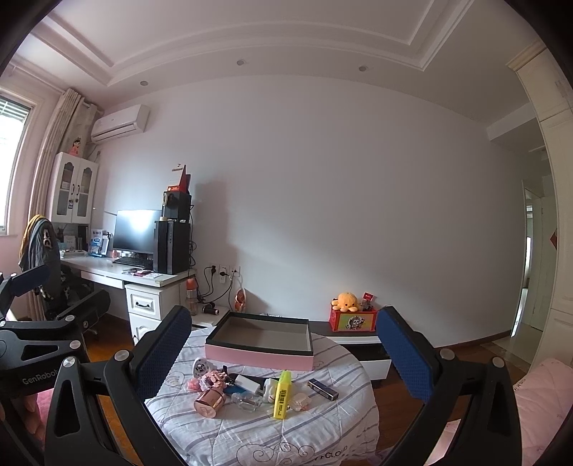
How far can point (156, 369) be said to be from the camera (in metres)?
0.07

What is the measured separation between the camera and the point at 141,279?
117.1 cm

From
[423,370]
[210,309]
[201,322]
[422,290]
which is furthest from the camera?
[422,290]

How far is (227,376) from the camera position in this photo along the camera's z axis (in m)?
0.40

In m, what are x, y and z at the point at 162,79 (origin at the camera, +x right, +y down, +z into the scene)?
(-1.221, -1.702, 1.523)

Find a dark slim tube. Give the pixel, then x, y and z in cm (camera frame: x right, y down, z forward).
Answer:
(323, 389), at (8.9, 31.2, 40.1)

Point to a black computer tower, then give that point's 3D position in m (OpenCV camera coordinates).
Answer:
(172, 248), at (-0.744, 0.018, 1.371)

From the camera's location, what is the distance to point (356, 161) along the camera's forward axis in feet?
5.42

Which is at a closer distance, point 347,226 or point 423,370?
point 423,370

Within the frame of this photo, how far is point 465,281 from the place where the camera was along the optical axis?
62.90 inches

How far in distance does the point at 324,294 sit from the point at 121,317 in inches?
80.39

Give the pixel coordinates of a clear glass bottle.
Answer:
[248,400]

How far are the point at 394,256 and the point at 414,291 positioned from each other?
0.38 m

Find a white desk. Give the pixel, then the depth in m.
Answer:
(117, 274), 1.188 m

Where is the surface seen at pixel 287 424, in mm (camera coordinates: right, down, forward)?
(9, 320, 300)

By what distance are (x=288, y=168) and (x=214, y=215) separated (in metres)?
0.69

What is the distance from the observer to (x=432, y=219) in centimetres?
162.0

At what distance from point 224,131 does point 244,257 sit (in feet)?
3.62

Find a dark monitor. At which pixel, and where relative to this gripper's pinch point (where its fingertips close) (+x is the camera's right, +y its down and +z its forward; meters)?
(138, 231), offset (-1.215, -0.160, 1.451)

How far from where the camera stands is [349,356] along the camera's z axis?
56.6 centimetres

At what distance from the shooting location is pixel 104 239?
172.1cm

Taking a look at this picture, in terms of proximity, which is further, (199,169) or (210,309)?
(199,169)

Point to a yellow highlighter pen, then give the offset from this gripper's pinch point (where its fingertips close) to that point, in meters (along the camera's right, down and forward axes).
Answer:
(281, 395), offset (-0.002, 0.247, 0.221)
